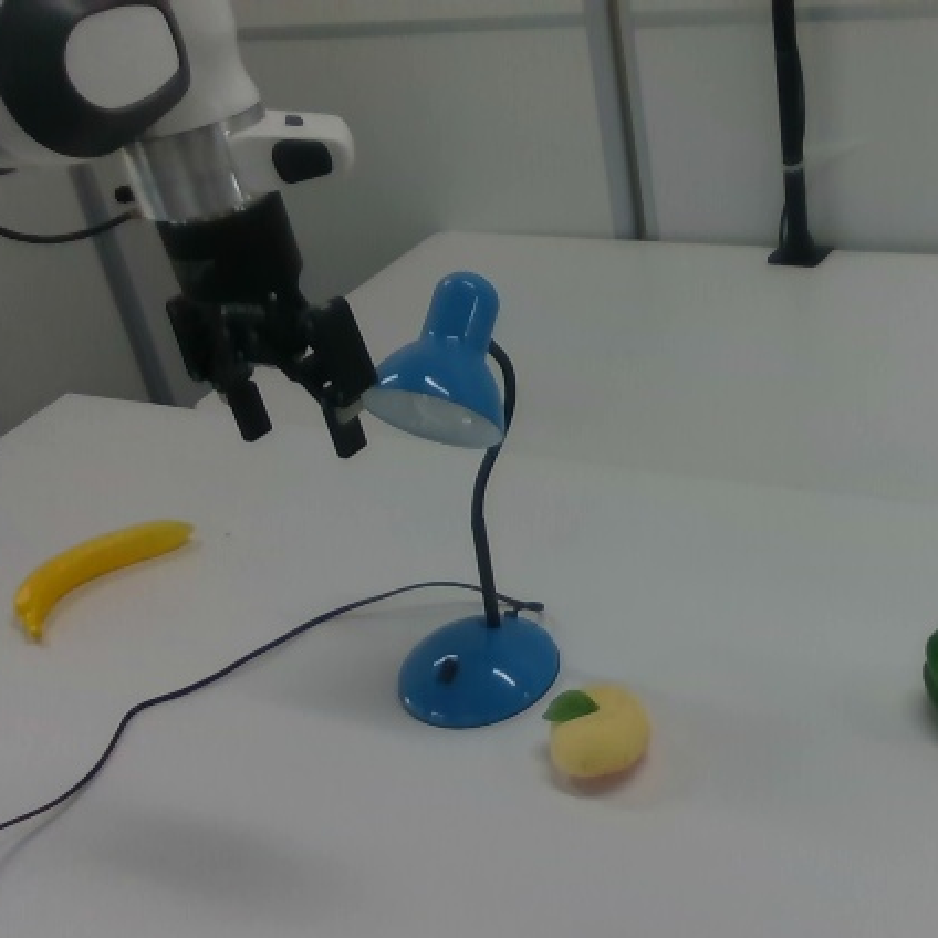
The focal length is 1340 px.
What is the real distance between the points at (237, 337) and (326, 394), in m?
0.071
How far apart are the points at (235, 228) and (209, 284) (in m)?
0.038
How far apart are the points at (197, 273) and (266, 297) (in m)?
0.042
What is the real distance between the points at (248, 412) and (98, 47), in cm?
29.0
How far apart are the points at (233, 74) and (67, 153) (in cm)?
12.3
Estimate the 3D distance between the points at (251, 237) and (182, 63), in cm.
10.9
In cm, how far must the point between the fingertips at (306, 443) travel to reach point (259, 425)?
4.4
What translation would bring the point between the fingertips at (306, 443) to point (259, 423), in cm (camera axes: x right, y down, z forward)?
-3.7, -1.5, 2.0
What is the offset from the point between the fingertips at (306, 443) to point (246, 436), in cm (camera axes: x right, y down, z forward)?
-4.4, -0.5, 1.3
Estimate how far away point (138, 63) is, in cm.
68.0
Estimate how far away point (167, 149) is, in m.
0.746
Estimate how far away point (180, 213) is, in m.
0.766
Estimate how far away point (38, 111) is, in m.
0.651
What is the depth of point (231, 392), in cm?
89.4
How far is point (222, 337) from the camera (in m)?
0.844
